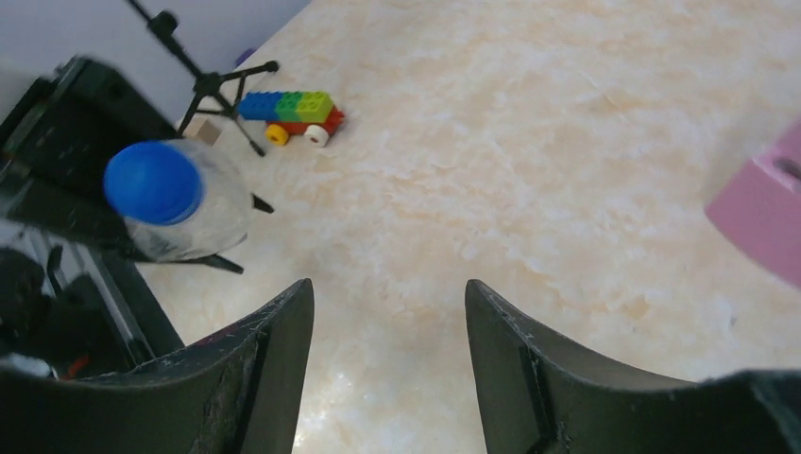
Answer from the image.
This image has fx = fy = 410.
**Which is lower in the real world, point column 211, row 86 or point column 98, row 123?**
It's point column 211, row 86.

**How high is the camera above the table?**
It's 321 mm up.

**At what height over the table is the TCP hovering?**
The tips are 192 mm up.

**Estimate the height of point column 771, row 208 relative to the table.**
It's 45 mm up.

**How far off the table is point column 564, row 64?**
Its height is 0 mm.

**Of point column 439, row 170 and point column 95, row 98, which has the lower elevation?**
Point column 439, row 170 is lower.

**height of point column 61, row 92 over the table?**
Its height is 252 mm.

